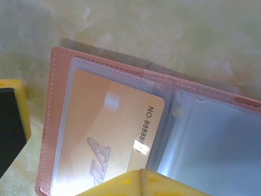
Could you figure out which of the spot at (56,64) and the card holder @ (212,147) is farther away? the spot at (56,64)
Could you figure out which of the spot at (247,115) and the spot at (14,138) is farther away? the spot at (14,138)
what is distance of the spot at (161,27) to the camera
Answer in inches. 3.9 in
the depth at the spot at (195,30)? Answer in inches. 3.7 in
Is the camera more than 6 in away from the spot at (174,41)? nope
What distance separates the spot at (126,0) from the camera? Answer in inches. 4.1 in
